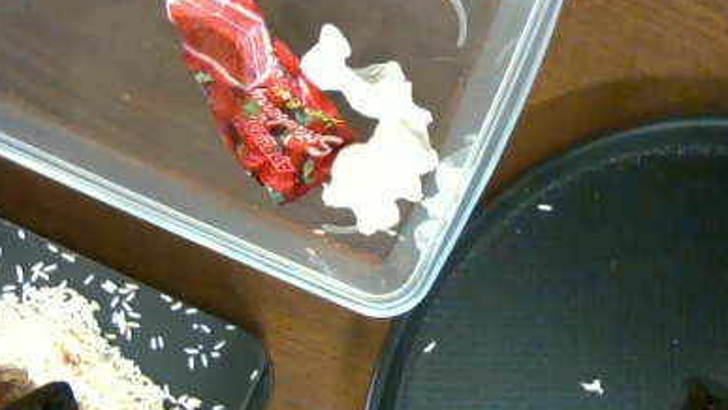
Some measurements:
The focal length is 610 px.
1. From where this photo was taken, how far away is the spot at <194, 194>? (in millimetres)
320 mm
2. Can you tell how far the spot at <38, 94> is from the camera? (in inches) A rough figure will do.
13 in
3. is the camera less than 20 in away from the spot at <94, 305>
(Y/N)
Y
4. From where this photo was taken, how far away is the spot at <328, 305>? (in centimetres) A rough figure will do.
32 cm
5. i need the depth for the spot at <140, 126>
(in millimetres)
321 mm
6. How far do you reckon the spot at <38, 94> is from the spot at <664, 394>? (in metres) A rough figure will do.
0.36 m
